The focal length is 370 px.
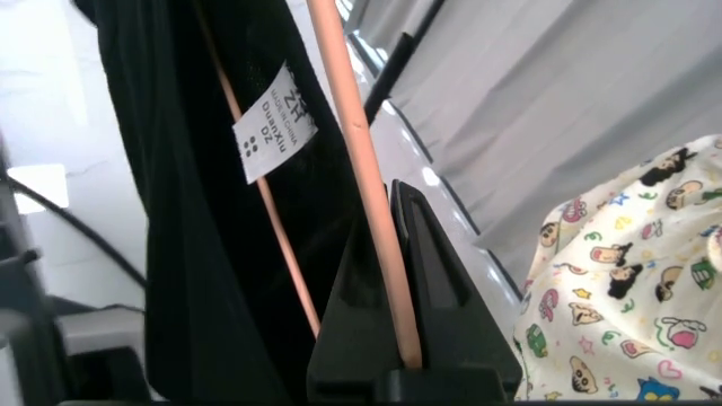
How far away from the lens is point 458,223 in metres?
1.615

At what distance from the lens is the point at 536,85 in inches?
52.28

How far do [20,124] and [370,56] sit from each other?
1523 mm

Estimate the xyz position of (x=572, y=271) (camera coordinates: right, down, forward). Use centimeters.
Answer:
(33.6, 10.9, 57.4)

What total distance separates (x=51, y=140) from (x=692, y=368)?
4.861 feet

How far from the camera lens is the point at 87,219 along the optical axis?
99.6cm

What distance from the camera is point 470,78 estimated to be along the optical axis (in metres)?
1.516

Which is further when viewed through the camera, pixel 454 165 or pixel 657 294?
pixel 454 165

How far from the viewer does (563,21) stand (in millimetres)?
1199

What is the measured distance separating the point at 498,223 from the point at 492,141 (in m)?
0.345

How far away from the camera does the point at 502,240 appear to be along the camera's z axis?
4.986ft

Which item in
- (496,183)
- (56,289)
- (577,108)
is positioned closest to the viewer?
(56,289)

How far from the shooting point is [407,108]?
73.11 inches

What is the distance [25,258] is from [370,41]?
1.932 metres

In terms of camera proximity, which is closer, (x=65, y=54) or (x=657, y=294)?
(x=657, y=294)

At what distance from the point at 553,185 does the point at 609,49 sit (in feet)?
1.519

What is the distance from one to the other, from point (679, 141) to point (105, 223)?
1.638 meters

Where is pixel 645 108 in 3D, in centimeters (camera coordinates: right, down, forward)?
(84.9, -27.8, 107.5)

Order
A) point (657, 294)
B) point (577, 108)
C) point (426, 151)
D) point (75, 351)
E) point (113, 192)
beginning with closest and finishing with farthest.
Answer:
1. point (657, 294)
2. point (75, 351)
3. point (113, 192)
4. point (577, 108)
5. point (426, 151)

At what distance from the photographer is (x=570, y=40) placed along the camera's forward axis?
1.204 m

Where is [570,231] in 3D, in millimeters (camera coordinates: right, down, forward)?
(391, 54, 676)

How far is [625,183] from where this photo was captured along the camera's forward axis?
601mm

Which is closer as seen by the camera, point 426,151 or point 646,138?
point 646,138
